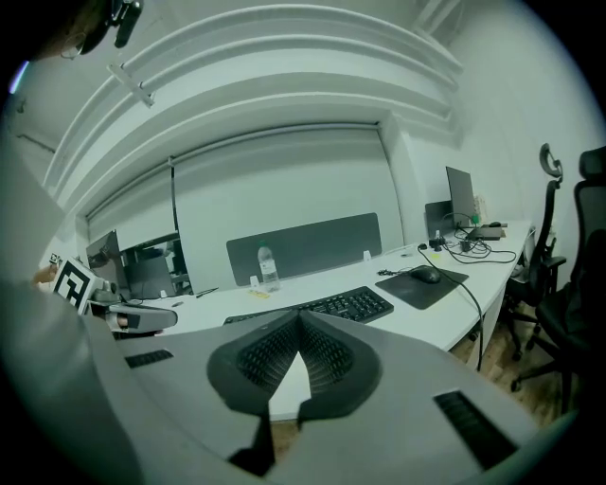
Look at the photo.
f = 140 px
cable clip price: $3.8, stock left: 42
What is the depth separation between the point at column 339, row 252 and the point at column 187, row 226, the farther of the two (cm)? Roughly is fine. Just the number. 17
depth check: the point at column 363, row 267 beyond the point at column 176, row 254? no
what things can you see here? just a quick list desk, keyboard, mouse, bottle, monitors, office chairs
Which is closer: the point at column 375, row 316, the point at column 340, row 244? point at column 375, row 316
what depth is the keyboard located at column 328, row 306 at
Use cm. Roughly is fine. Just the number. 36
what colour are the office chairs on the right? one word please black
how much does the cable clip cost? $3.8
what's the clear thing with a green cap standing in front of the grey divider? it's a plastic bottle.
